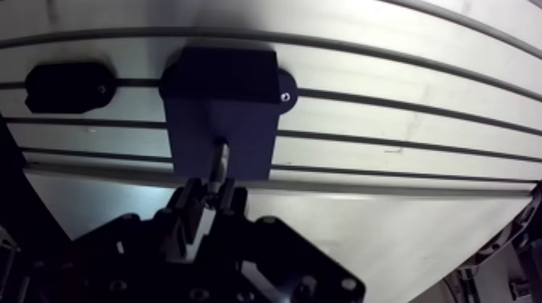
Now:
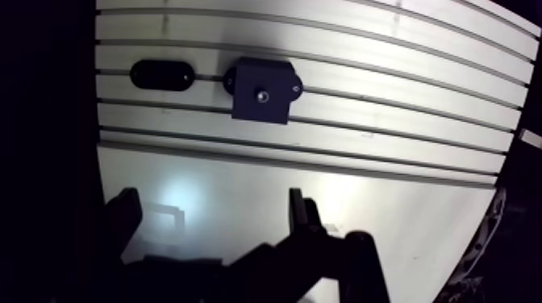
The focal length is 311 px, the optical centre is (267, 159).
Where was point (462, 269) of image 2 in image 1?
[473, 261]
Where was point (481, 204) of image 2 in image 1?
[512, 212]
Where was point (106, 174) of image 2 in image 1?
[47, 197]
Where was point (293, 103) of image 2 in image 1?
[283, 116]
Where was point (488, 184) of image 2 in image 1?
[525, 192]
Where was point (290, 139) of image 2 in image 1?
[278, 157]
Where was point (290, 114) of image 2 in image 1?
[280, 129]
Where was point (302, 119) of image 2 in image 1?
[298, 134]
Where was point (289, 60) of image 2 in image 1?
[273, 47]
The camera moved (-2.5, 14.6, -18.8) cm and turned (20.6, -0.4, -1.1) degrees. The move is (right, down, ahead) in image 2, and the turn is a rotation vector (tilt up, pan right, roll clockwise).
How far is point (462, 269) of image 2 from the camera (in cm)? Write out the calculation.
Match in image 1: (473, 261)
Lens distortion: too large to triangulate
Depth by eye ≈ 62.2 cm
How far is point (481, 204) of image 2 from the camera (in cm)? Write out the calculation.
Match in image 1: (512, 212)
Lens distortion: too large to triangulate
Depth by eye ≈ 54.0 cm
